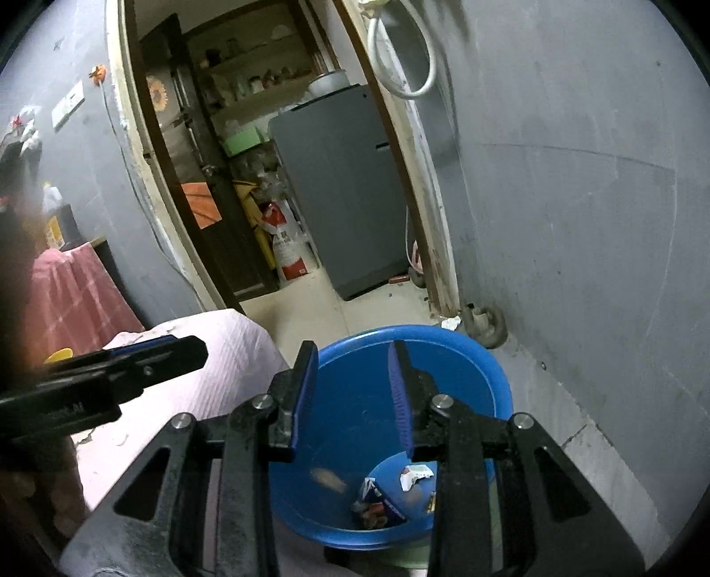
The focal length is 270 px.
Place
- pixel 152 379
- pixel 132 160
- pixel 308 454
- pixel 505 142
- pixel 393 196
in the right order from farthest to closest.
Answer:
1. pixel 393 196
2. pixel 132 160
3. pixel 505 142
4. pixel 308 454
5. pixel 152 379

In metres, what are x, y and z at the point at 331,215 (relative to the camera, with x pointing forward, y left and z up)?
(1.075, 0.075, 0.265)

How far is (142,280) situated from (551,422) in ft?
3.960

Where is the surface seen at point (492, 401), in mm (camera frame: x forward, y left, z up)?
(209, -131, -110)

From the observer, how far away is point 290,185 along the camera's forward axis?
1.050 m

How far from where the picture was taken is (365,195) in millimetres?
1069

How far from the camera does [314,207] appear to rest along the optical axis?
1.045 m

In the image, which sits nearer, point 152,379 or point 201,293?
point 152,379

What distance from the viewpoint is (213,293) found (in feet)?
2.515

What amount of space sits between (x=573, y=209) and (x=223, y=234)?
160.6 cm

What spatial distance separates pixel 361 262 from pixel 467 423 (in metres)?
1.138

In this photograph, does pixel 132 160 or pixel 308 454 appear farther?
pixel 132 160

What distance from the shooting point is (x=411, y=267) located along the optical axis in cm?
122.1

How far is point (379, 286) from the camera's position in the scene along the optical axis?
1287 millimetres

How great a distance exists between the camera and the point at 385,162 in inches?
40.78

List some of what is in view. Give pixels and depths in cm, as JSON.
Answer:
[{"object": "blurred brown scrap", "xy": [329, 477], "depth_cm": 33.5}, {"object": "bucket", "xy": [400, 331], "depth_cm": 34.2}, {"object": "wrappers", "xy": [382, 497], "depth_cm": 33.8}]

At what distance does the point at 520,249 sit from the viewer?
581 millimetres

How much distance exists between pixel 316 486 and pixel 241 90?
2.171 meters
